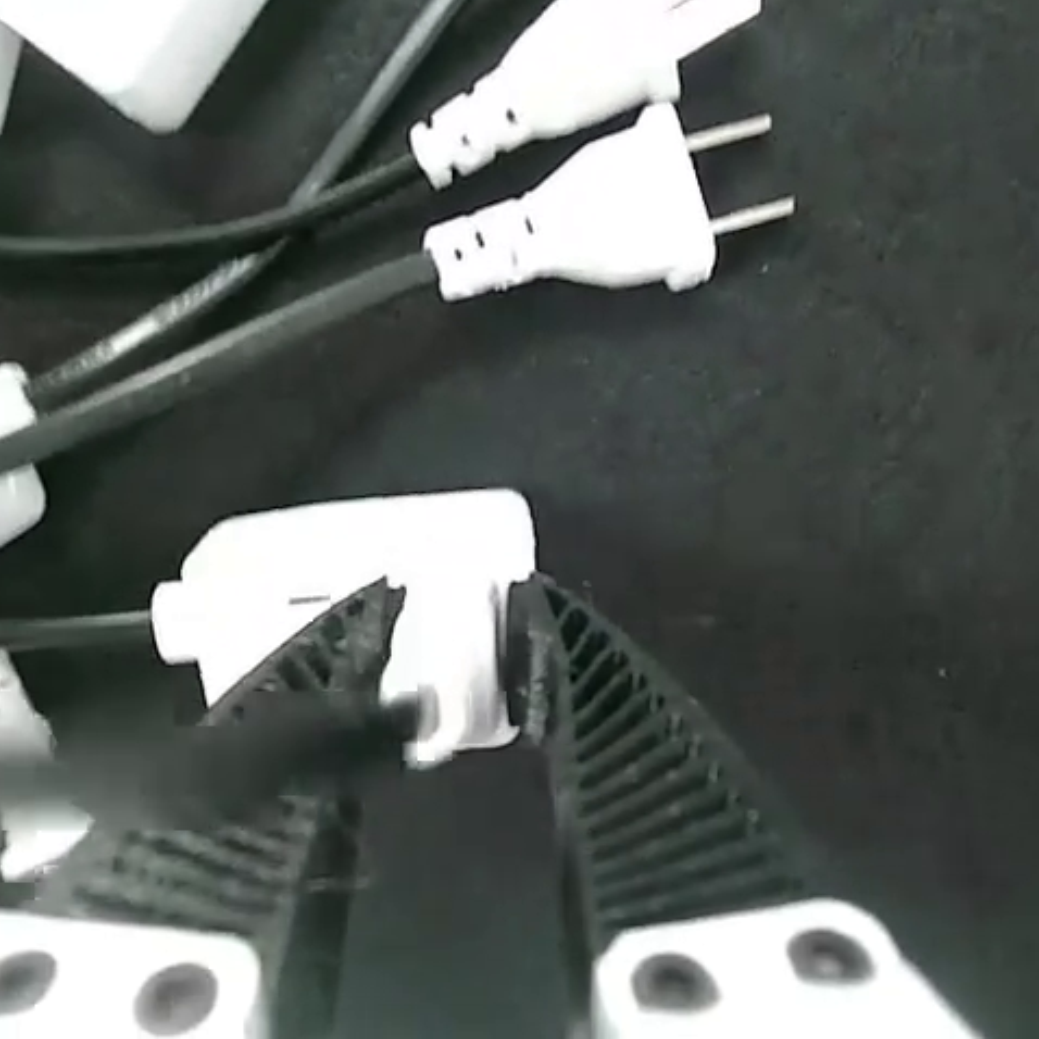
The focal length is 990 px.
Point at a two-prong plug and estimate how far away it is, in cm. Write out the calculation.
Location: (577, 233)
Edges: (567, 159), (638, 286)
Span in pixels = √((638 − 567)² + (286 − 159)²) = 145 px
Actual span ≈ 1.8 cm
Depth = focal length × actual span / span in pixels = 990 × 1.8 / 145 = 12.3 cm
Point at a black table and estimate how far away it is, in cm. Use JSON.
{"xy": [957, 431], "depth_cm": 12.7}
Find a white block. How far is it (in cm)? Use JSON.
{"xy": [316, 579], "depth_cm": 13.3}
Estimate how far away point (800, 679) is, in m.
0.134
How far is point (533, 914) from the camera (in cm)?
14.3
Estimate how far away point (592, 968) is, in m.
0.077
